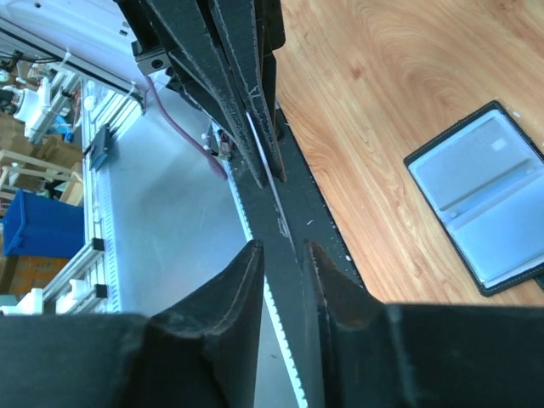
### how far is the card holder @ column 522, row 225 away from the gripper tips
259 mm

